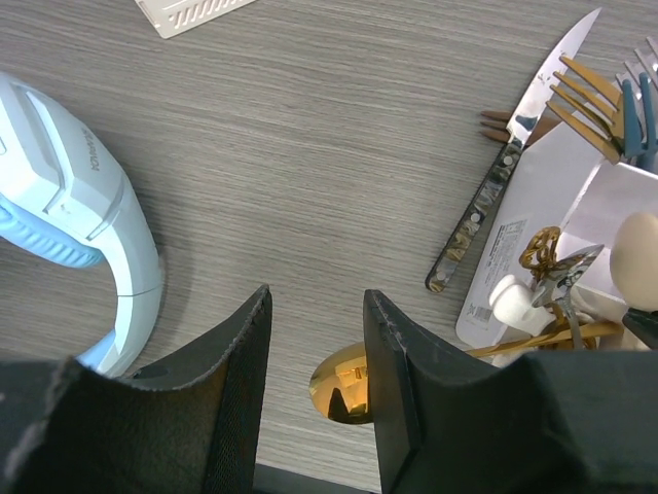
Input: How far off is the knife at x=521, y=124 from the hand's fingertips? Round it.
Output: Something like 9 inches.
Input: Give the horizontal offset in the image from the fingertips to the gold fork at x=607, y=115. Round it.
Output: 4 inches to the right or so.
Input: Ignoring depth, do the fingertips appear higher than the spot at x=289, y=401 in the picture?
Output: Yes.
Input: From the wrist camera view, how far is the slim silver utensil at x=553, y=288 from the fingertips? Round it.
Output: The fingertips are 4 inches from the slim silver utensil at x=553, y=288.
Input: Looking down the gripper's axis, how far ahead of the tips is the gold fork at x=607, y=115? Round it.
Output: Roughly 2 inches.
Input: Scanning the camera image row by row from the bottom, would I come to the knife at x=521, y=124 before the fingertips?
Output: No.
